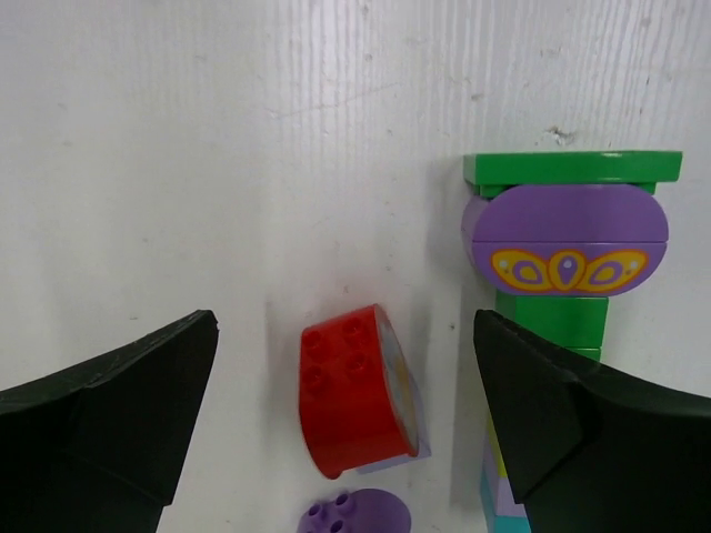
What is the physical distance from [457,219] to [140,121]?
138 millimetres

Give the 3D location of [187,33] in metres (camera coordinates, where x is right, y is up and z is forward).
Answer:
(-0.067, 0.094, 0.169)

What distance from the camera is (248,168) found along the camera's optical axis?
0.18 metres

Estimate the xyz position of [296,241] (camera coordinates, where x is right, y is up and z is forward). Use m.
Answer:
(-0.027, 0.013, 0.187)

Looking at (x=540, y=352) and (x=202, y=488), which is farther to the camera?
(x=202, y=488)

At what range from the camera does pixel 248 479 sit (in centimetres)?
22.5

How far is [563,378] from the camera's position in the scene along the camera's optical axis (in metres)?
0.09

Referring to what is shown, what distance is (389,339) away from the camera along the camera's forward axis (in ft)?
0.57

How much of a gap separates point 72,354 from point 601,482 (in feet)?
0.77

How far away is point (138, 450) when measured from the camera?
99mm

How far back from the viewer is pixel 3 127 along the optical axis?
187 mm

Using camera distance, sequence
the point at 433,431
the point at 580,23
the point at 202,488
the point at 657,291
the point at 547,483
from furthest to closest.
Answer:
the point at 202,488, the point at 433,431, the point at 657,291, the point at 580,23, the point at 547,483

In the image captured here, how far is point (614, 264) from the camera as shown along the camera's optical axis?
0.14 m

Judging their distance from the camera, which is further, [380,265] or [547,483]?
[380,265]

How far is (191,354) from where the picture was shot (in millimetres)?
131

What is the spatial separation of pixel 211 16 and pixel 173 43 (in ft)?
0.06

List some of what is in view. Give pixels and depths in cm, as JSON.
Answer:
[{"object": "red brick", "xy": [350, 389], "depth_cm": 14.3}, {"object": "purple oval brick", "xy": [567, 239], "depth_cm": 14.3}]

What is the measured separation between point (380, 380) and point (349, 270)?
2.37 inches
